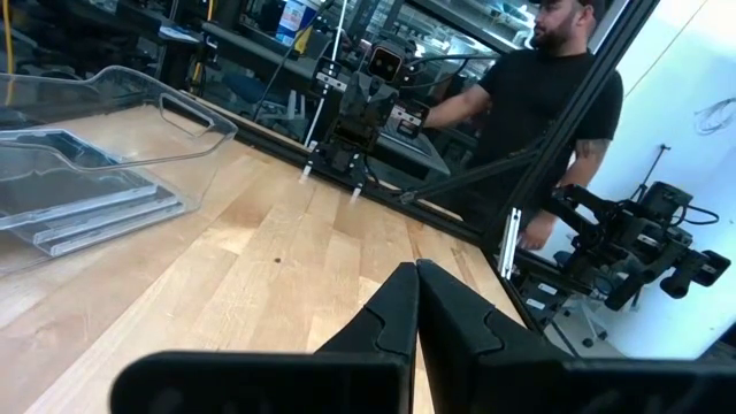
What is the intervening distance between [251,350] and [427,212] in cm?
58.7

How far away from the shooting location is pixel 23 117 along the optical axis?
44.0 centimetres

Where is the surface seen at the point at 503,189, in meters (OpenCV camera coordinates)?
(0.292, -0.049, 0.825)

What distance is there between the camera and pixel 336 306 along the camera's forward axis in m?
0.407

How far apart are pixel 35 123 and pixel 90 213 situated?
20.1cm

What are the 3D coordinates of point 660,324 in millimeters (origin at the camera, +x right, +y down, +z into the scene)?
(1603, 628, 2041)

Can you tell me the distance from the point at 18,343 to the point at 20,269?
72 millimetres

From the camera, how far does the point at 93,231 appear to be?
0.339 meters

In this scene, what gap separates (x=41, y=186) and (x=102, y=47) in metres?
2.948

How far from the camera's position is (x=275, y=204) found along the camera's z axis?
1.856 ft

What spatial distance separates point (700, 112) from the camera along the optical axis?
6.671ft

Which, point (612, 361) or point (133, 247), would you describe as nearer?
point (612, 361)

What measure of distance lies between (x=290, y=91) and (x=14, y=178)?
0.894m

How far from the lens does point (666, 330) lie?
201.8 centimetres

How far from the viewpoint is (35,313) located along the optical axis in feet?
0.813

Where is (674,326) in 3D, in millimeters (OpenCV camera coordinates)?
(1646, 622, 2000)

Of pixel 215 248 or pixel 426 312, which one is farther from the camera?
pixel 215 248

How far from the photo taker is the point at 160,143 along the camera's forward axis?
57.3 centimetres

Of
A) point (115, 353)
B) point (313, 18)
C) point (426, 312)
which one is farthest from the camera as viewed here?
point (313, 18)

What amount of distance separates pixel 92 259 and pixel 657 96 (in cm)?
260.3

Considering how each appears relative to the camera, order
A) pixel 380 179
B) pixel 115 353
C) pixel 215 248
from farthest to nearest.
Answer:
1. pixel 380 179
2. pixel 215 248
3. pixel 115 353

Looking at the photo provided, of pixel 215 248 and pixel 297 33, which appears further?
pixel 297 33

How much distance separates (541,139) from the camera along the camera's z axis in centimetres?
74.4
